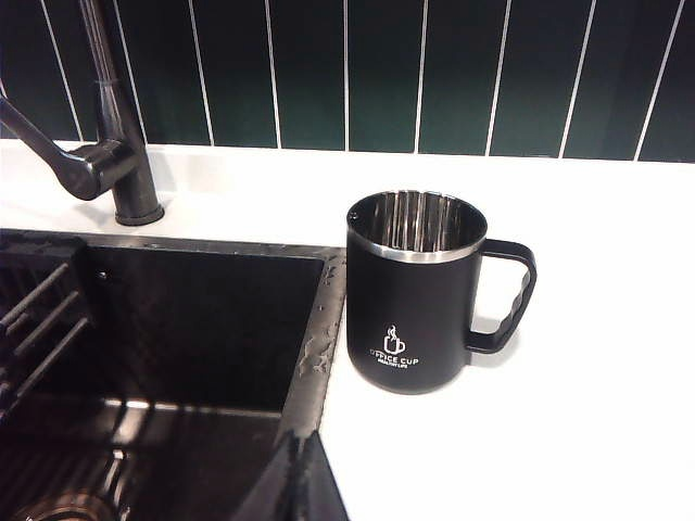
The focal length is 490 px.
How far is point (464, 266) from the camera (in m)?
0.273
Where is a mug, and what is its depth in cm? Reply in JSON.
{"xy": [411, 233], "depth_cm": 33.5}
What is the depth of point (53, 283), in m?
0.447
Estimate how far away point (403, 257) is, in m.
0.264
